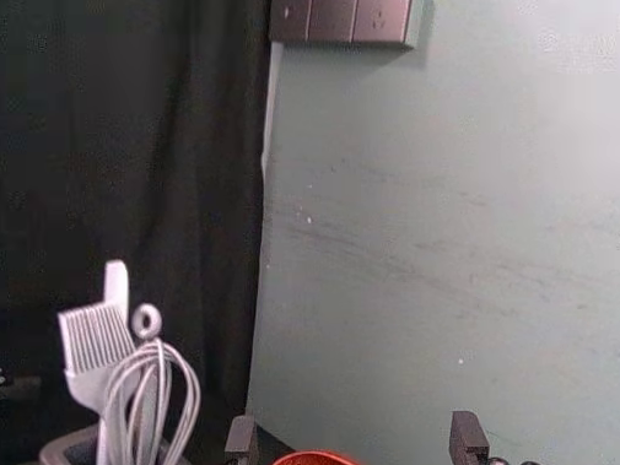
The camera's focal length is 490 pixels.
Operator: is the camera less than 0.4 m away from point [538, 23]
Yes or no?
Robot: No.
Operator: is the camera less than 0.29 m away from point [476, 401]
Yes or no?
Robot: No.
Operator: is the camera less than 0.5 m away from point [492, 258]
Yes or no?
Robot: No.
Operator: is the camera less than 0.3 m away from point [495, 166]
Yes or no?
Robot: No.
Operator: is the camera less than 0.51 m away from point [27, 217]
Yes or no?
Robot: No.
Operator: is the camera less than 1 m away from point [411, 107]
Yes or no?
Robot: Yes.
